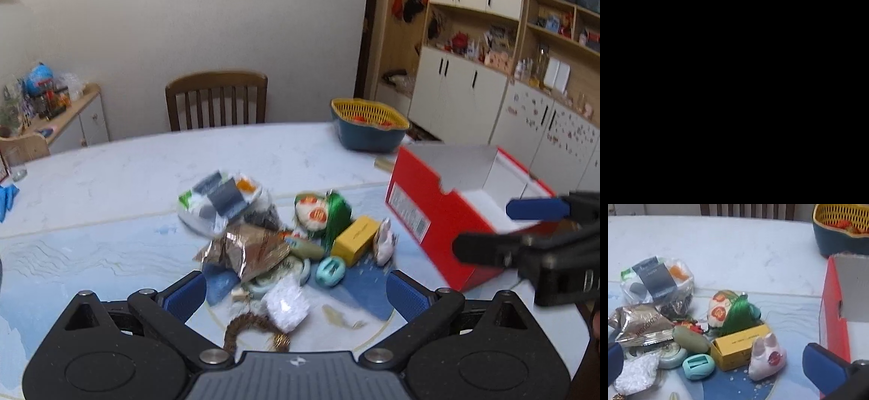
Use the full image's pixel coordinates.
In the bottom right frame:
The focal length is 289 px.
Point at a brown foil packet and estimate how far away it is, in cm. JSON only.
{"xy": [640, 324], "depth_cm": 36.7}
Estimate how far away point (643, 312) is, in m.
0.379
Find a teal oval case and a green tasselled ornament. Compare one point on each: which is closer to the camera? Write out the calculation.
Teal oval case: pixel (698, 366), depth ≈ 33.4 cm
Green tasselled ornament: pixel (732, 310), depth ≈ 38.4 cm
Comparison: 33.4 < 38.4
Closer to the camera: teal oval case
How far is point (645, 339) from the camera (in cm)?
36.5
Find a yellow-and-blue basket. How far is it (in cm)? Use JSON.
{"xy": [853, 230], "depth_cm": 50.0}
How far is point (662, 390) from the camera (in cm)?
33.2
